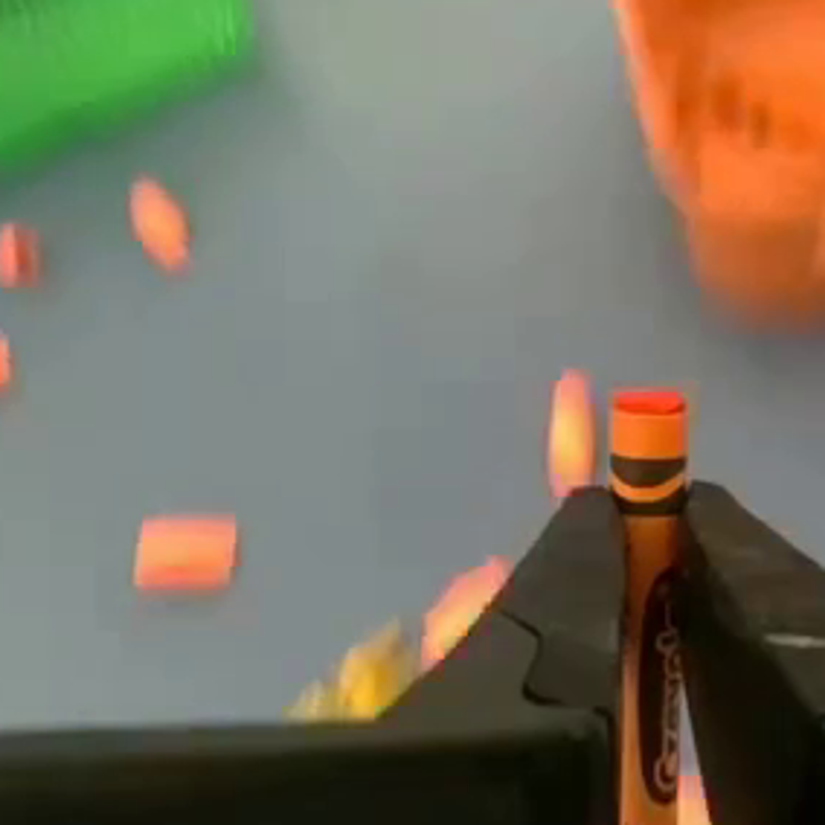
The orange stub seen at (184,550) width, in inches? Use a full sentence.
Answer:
Measured across, the orange stub seen at (184,550) comes to 1.1 in.
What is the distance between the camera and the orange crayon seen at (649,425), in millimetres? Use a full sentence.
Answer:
Looking through the camera, the orange crayon seen at (649,425) is about 97 mm away.
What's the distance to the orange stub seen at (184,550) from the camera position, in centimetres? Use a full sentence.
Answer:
The range from the camera to the orange stub seen at (184,550) is 26.5 cm.
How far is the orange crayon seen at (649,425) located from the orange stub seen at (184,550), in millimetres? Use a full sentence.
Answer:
The distance separating the orange crayon seen at (649,425) and the orange stub seen at (184,550) is roughly 207 mm.
